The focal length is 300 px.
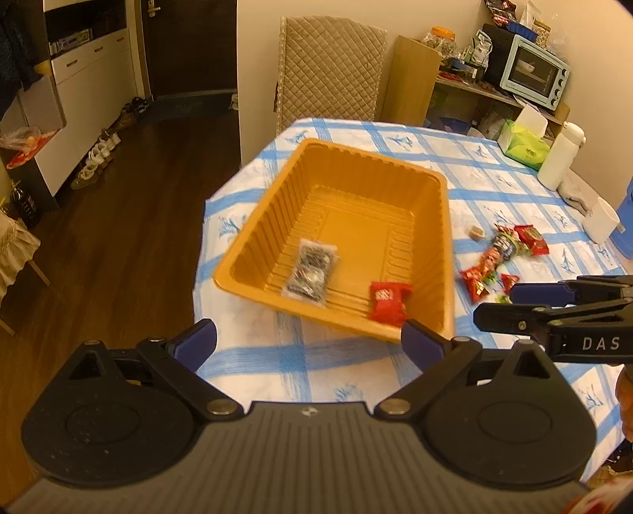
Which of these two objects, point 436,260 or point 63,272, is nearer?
point 436,260

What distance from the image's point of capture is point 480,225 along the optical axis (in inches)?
16.36

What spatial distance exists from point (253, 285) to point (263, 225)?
6.1 centimetres

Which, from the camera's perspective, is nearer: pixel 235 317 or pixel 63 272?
pixel 235 317

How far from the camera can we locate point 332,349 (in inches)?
10.73

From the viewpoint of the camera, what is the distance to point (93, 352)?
72 millimetres

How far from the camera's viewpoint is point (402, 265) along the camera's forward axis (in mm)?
346

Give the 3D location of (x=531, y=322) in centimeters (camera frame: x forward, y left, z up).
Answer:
(12.4, -12.2, -4.0)

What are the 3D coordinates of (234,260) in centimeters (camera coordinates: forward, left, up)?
(25.5, 6.6, -0.9)

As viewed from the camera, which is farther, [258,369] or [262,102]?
[262,102]

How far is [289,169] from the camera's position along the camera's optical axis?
351 millimetres

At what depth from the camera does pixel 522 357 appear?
0.07 meters

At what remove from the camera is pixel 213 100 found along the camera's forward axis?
240.7cm

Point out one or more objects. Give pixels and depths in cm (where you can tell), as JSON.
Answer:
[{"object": "white bottle", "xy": [560, 158]}, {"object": "orange tray", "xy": [277, 206], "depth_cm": 32.7}, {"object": "clear packet", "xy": [313, 273]}, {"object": "white cup", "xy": [600, 225]}, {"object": "red packet", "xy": [388, 301], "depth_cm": 28.2}, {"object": "green tissue box", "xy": [522, 142], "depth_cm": 57.0}]

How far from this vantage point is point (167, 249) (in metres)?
1.25

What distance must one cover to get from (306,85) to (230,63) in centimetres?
180.8

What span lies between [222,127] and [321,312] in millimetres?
2176

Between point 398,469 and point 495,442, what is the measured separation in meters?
0.02
